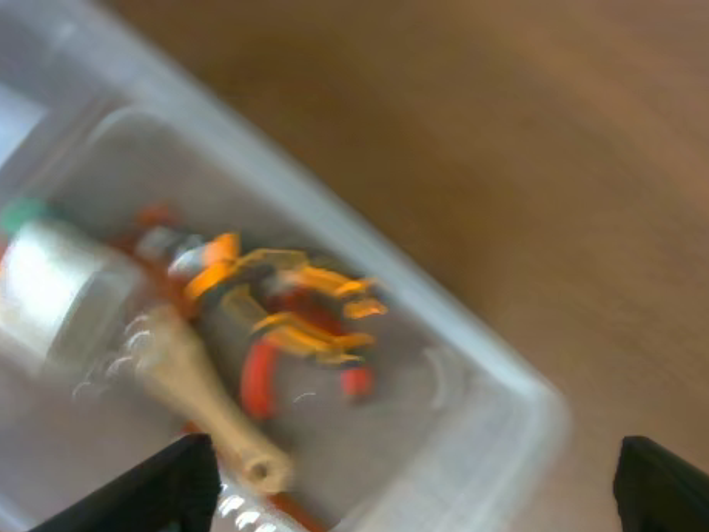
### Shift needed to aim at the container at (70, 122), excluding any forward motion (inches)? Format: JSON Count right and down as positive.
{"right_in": -8.3, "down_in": -1.2}

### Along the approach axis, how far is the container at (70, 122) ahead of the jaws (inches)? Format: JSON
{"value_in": 9.6}

